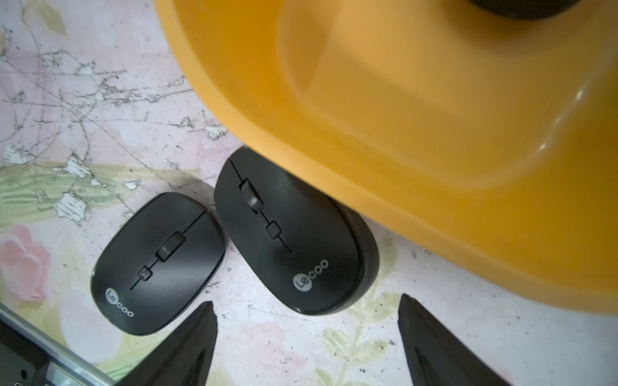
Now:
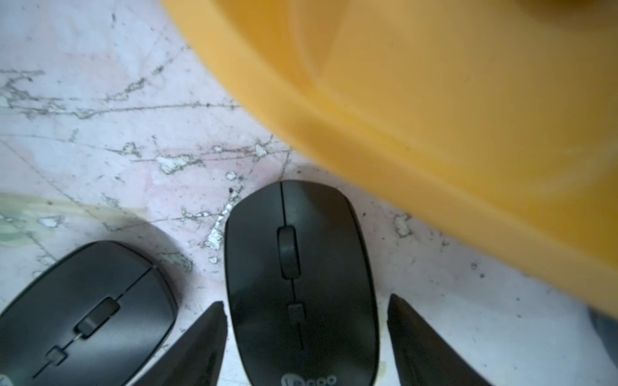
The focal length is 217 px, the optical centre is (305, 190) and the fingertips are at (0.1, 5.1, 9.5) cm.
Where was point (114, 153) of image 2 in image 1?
[175, 127]
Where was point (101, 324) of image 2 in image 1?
[173, 251]
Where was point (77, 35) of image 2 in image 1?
[148, 40]
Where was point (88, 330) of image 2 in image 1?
[164, 256]
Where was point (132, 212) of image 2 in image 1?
[189, 172]
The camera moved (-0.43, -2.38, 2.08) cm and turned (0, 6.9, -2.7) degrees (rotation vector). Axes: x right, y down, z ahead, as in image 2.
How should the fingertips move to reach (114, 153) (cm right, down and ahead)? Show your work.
Same point in image 1: (175, 127)
Lens distortion: small
Without the rotation = (175, 127) rotated by (0, -6.9, 2.7) degrees = (140, 114)
Parallax in y = 114 - 153 = -39 px
Pixels from centre = 114 - 190 = -76 px
Depth = (focal length * move down - pixels from centre * move ahead) / parallax = (217 * (-2.38) - (-76) * 2.08) / (-39) = (-516.46 - (-158.08)) / (-39) = -358.38 / (-39) = 9.2 cm
Right of the camera = (x - centre x) * depth / focal length = (114 - 305) * 9.2 / 217 = -8.1 cm
Down from the camera = (y - centre y) * depth / focal length = (153 - 190) * 9.2 / 217 = -1.6 cm
From the fingertips = (right, down, depth) - fingertips = (-8.1, -1.6, 9.2) - (0.1, 5.1, 9.5) = (-8.2, -6.7, -0.3) cm
Between the fingers? no
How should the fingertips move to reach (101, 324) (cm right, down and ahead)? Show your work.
Same point in image 1: (173, 251)
Lens distortion: small
Without the rotation = (173, 251) rotated by (0, -6.9, 2.7) degrees = (131, 249)
Parallax in y = 249 - 324 = -75 px
Pixels from centre = 249 - 190 = 59 px
Depth = (focal length * move down - pixels from centre * move ahead) / parallax = (217 * (-2.38) - 59 * 2.08) / (-75) = (-516.46 - 122.72) / (-75) = -639.18 / (-75) = 8.5 cm
Right of the camera ~ -8.1 cm
Down from the camera ~ 4.9 cm
From the fingertips = (right, down, depth) - fingertips = (-8.1, 4.9, 8.5) - (0.1, 5.1, 9.5) = (-8.2, -0.2, -1.0) cm
Between the fingers? no
